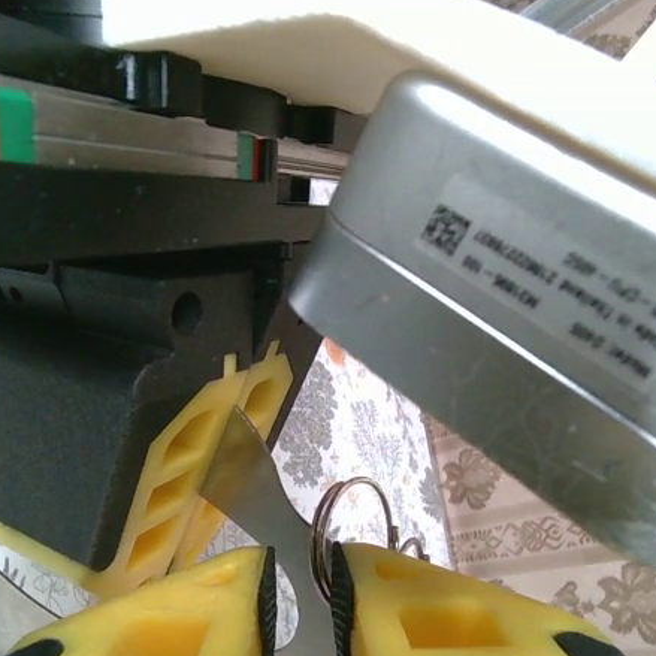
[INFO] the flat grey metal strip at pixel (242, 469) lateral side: left
